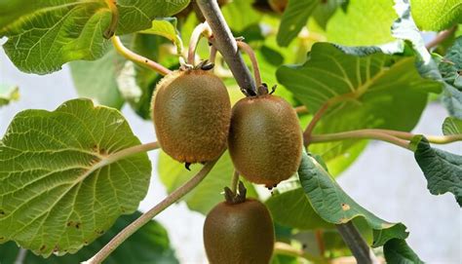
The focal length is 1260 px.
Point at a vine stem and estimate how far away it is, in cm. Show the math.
Location: (357, 135)
Endpoints: (303, 135), (408, 143)
Span in pixels = √((408 - 303)² + (143 - 135)²) = 105 px
Real span ≈ 7.7 cm
Depth = focal length · real span / span in pixels = 1260 · 7.7 / 105 = 92.4 cm
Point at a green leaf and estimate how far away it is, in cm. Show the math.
Location: (356, 95)
Endpoints: (280, 82), (438, 90)
Span in pixels = √((438 - 280)² + (90 - 82)²) = 158 px
Real span ≈ 12.9 cm
Depth = focal length · real span / span in pixels = 1260 · 12.9 / 158 = 102.9 cm
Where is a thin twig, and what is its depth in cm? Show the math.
Location: (137, 57)
Endpoints: (111, 39), (168, 73)
Span in pixels = √((168 - 111)² + (73 - 39)²) = 66 px
Real span ≈ 4.8 cm
Depth = focal length · real span / span in pixels = 1260 · 4.8 / 66 = 91.6 cm
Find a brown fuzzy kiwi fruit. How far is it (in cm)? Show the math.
Location: (192, 115)
Endpoints: (187, 70), (196, 162)
Span in pixels = √((196 - 187)² + (162 - 70)²) = 92 px
Real span ≈ 5.8 cm
Depth = focal length · real span / span in pixels = 1260 · 5.8 / 92 = 79.4 cm
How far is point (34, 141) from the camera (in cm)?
88.3
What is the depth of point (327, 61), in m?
0.977
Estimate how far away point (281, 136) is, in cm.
79.9
